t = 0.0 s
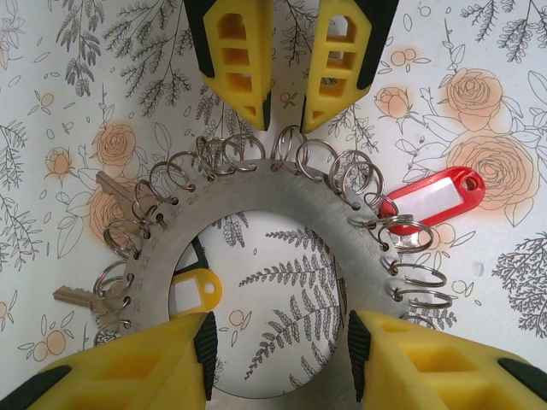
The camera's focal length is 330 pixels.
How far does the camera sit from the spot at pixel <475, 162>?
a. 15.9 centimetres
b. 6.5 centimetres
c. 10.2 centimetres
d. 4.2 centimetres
a
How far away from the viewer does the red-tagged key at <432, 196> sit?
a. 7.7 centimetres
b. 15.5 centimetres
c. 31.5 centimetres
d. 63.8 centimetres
b
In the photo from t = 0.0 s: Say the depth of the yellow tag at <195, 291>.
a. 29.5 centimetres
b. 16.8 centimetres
b
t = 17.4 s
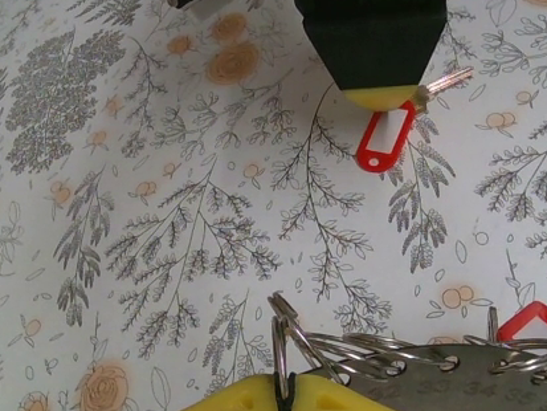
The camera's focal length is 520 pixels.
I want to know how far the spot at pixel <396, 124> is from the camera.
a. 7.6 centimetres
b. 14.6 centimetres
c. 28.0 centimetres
c
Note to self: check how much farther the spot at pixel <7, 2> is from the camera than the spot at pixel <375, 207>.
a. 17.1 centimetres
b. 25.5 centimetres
b
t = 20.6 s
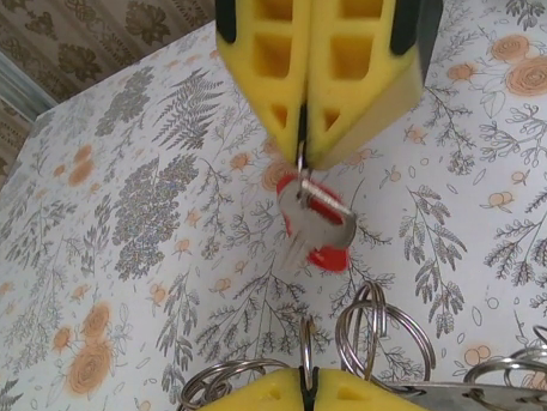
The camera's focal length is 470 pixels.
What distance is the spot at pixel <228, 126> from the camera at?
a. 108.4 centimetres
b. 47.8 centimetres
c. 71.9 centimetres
b
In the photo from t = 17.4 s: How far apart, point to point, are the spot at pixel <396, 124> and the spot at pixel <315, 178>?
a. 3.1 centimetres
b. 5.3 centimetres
b
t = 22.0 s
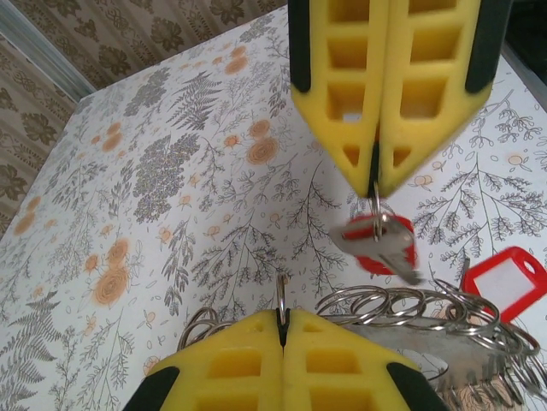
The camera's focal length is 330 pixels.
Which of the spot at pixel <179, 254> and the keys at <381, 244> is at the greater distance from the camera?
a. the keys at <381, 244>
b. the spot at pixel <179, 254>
b
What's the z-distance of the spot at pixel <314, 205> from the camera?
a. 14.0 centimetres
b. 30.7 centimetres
b
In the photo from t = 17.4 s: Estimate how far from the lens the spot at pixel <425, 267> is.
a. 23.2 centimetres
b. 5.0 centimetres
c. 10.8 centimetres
a
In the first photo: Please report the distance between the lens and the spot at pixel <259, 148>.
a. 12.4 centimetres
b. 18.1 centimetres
b
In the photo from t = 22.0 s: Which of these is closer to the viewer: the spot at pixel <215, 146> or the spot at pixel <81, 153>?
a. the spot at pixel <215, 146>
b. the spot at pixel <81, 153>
a
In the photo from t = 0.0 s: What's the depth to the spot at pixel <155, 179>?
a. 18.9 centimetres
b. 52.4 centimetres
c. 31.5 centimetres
a
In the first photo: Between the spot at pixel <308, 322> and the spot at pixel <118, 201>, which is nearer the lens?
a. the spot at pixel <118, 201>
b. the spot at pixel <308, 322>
b
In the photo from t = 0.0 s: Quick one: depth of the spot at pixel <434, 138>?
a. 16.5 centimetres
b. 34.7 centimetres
a
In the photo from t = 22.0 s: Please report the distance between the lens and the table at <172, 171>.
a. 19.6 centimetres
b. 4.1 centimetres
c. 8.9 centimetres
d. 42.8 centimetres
d
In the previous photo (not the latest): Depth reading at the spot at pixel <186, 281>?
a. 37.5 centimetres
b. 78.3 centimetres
a
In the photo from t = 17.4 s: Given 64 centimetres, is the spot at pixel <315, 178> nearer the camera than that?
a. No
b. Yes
b
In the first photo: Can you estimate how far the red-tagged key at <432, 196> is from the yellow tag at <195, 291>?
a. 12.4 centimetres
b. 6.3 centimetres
a
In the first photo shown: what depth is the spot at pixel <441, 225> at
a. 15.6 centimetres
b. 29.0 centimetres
a
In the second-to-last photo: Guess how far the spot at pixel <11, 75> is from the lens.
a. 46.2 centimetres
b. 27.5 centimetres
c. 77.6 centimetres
c
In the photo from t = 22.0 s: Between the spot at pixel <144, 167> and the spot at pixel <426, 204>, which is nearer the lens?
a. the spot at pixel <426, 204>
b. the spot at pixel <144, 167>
a
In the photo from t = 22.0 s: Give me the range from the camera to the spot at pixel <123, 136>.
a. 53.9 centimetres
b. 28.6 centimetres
a
